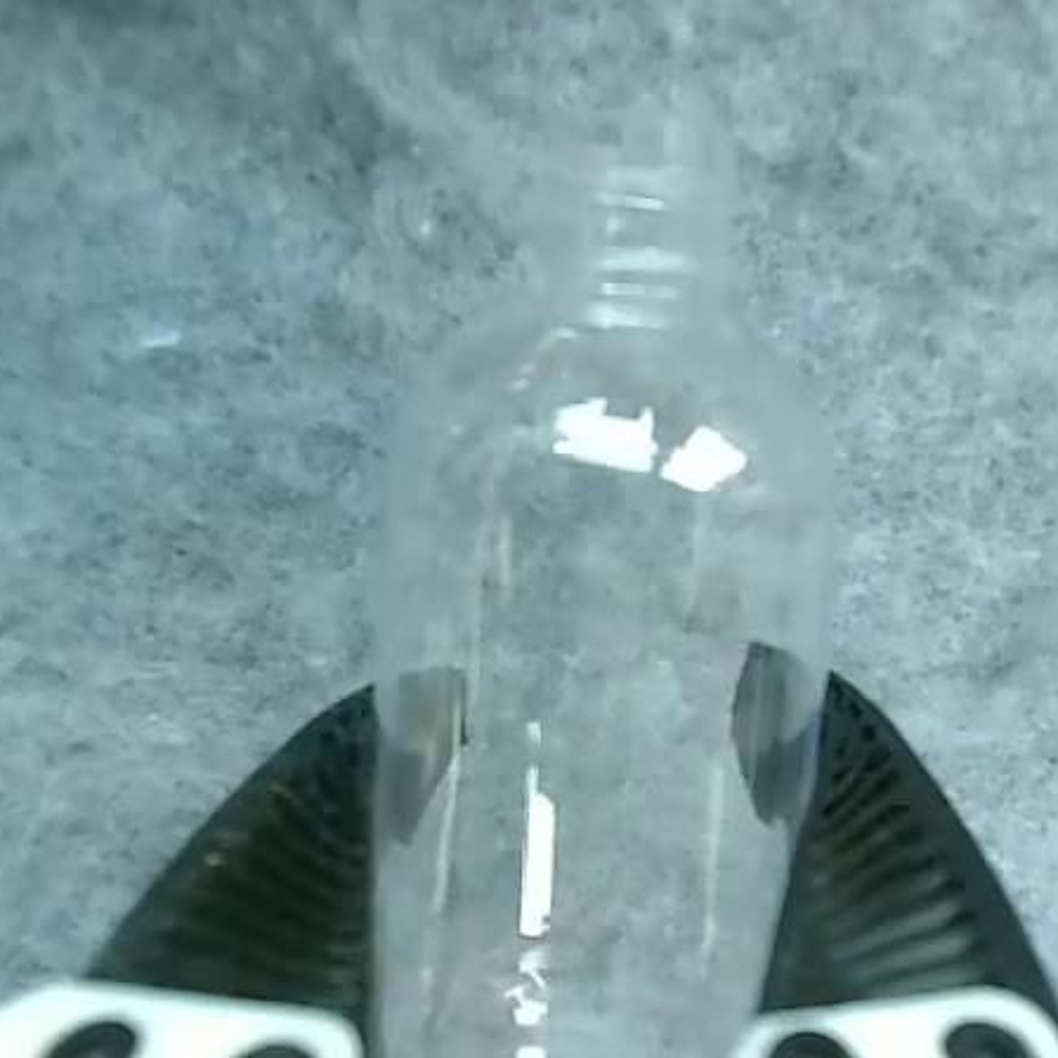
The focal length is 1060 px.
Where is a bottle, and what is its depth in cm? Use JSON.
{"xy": [598, 608], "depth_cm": 13.0}
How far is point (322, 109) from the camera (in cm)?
13.0
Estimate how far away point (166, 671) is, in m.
0.139
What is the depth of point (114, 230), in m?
0.131
